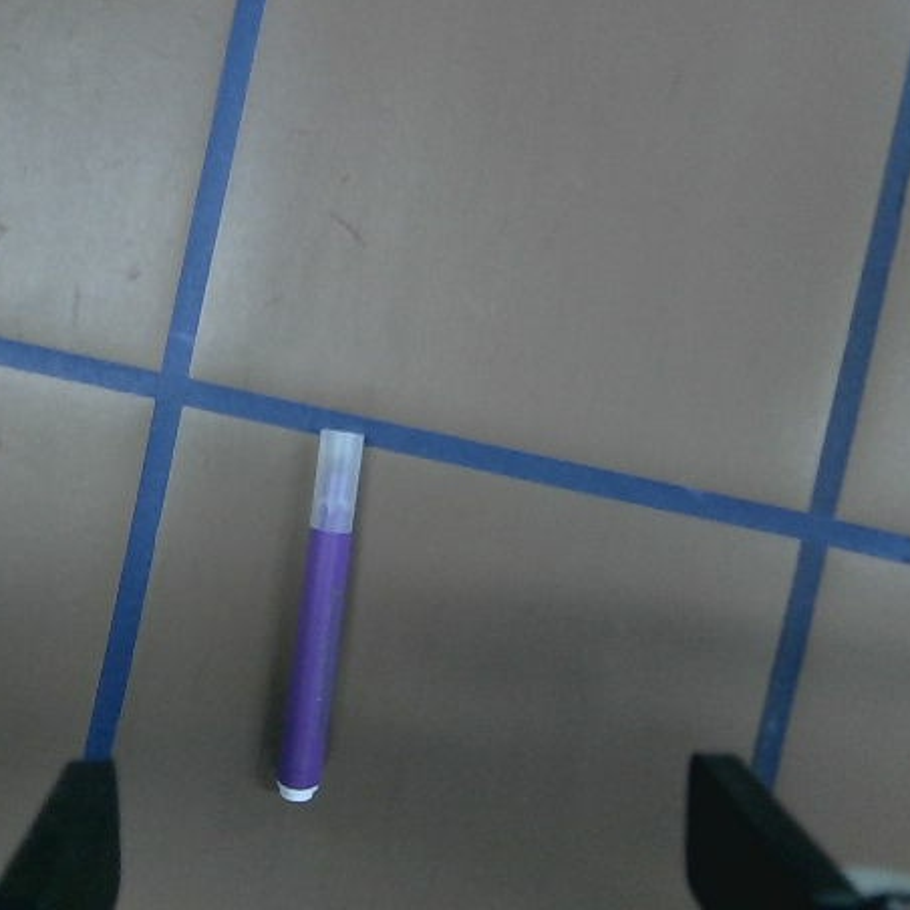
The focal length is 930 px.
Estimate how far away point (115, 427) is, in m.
0.337
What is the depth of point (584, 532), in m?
0.338
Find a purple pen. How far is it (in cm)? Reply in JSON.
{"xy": [300, 764], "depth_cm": 32.9}
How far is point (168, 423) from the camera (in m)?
0.337
